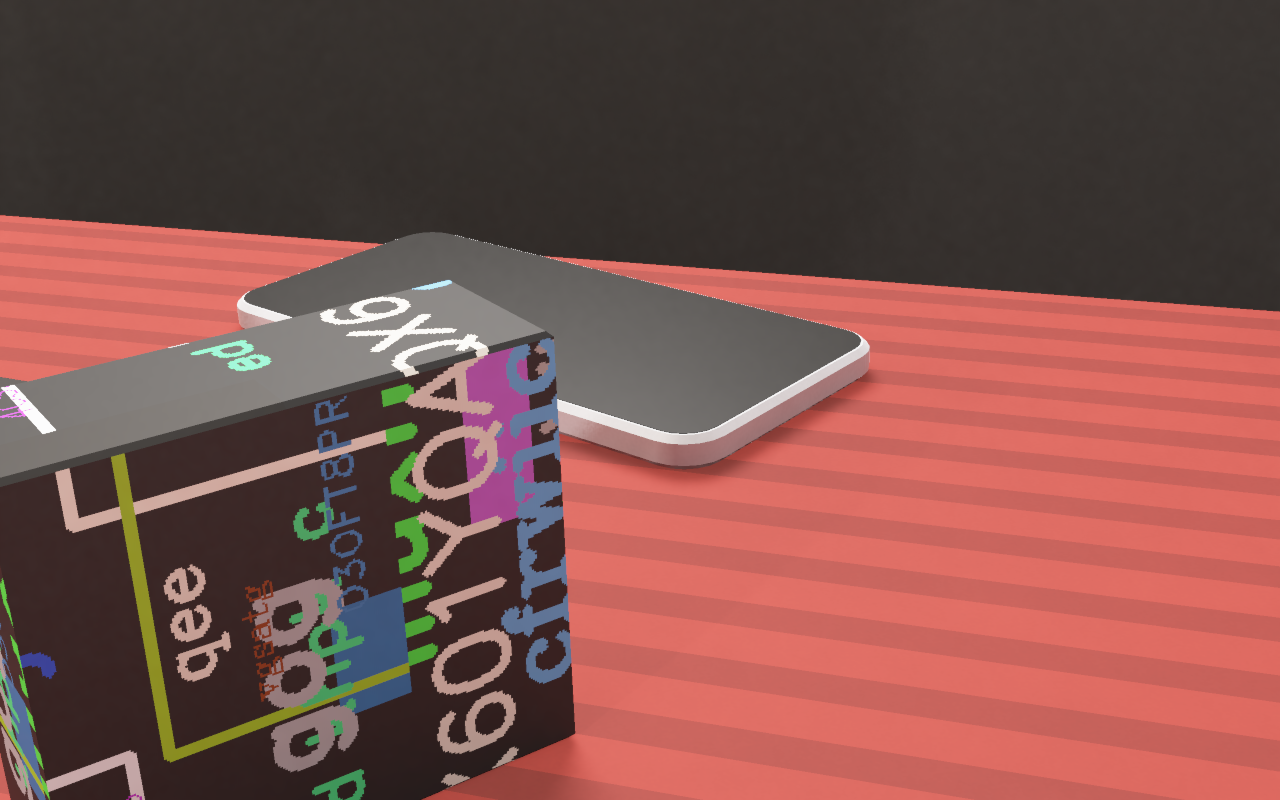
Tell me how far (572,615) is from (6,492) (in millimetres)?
121

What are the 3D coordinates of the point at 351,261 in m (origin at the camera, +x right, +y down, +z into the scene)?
(-0.080, -0.038, 0.452)

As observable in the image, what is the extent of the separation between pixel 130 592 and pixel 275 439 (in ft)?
0.086

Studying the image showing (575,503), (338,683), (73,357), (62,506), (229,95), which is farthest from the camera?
(229,95)

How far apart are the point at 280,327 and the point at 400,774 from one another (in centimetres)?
6.7

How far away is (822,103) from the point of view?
0.783 m

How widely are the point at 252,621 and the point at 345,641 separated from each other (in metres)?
0.015

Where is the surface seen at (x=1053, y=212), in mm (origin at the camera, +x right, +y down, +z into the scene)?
(195, -89, 769)

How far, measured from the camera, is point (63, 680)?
0.203m

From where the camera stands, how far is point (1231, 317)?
1.364ft

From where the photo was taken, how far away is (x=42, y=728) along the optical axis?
0.203 meters

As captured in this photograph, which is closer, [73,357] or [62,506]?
[62,506]

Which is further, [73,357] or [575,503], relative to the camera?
[73,357]

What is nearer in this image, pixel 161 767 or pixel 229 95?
pixel 161 767

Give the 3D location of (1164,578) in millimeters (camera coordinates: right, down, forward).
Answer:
(96, 33, 297)

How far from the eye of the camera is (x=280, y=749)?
22.5 cm

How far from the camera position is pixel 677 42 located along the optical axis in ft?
2.602

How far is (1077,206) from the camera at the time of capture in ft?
2.508

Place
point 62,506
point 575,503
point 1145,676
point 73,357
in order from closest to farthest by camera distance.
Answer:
point 62,506 < point 1145,676 < point 575,503 < point 73,357

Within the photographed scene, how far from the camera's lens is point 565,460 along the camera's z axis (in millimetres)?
350

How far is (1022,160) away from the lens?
0.764 meters

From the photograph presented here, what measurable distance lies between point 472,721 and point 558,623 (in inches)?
0.76

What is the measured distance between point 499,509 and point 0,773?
9.2cm
